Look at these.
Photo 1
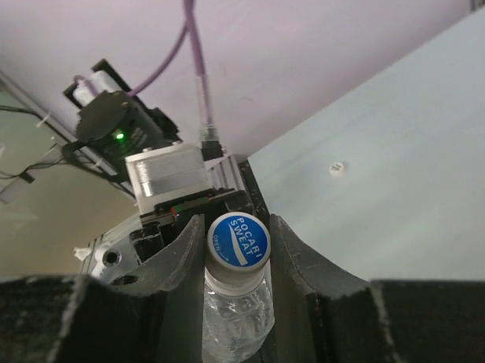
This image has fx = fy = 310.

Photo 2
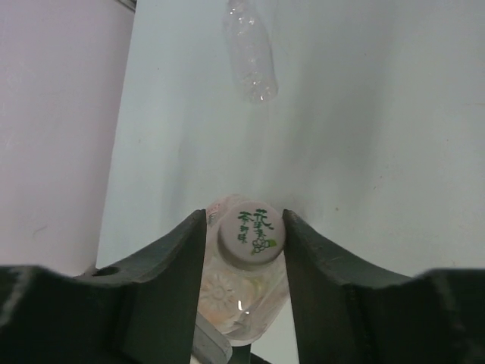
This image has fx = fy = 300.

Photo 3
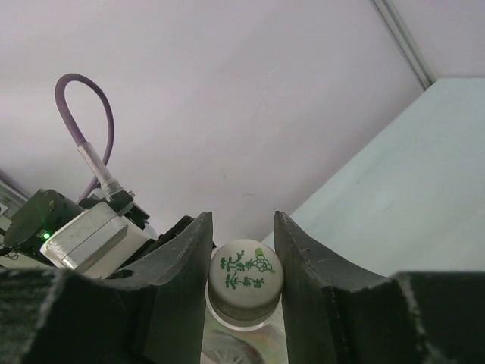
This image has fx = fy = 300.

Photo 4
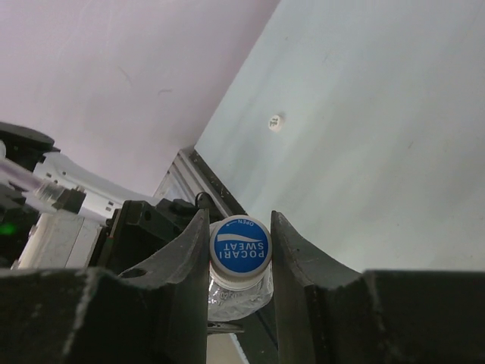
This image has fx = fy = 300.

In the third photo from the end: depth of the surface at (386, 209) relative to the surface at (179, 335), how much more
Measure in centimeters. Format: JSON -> {"answer_cm": 27.9}
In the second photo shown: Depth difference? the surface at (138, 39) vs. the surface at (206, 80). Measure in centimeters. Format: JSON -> {"answer_cm": 14.9}
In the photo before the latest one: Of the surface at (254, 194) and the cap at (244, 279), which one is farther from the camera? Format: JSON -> {"answer": "surface at (254, 194)"}
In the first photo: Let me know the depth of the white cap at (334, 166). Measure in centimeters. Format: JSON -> {"answer_cm": 64.1}
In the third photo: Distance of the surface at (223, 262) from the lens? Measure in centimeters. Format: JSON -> {"answer_cm": 11.0}
